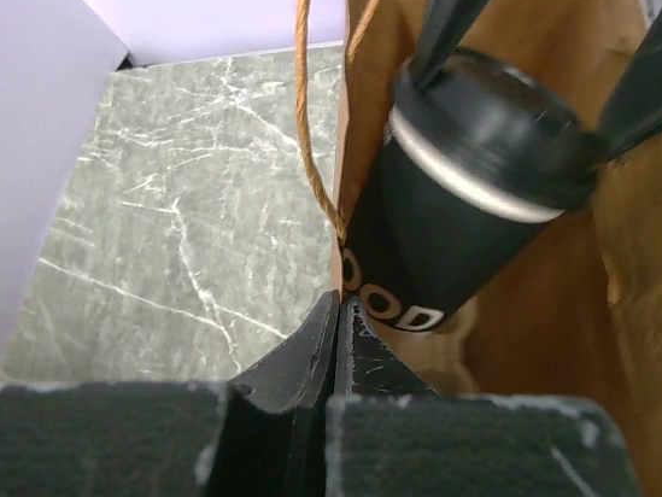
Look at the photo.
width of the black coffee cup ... 6.6 centimetres
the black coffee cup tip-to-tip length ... 11.4 centimetres
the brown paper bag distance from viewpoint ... 19.7 centimetres
